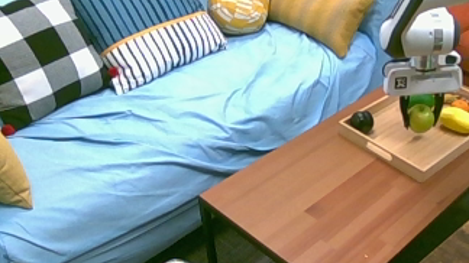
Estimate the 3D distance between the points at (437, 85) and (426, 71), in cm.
6.0
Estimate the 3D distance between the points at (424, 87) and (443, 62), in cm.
7.9
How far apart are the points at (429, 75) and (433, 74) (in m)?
0.011
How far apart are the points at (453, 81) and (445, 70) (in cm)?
4.2
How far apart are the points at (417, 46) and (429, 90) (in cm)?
20.5
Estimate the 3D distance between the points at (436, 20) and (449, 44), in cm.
5.9
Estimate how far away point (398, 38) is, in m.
1.250
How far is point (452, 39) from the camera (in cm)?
127.8
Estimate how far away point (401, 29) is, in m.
1.226
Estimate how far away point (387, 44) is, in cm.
128.6
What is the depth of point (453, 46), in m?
1.292
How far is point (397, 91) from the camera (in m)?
1.441
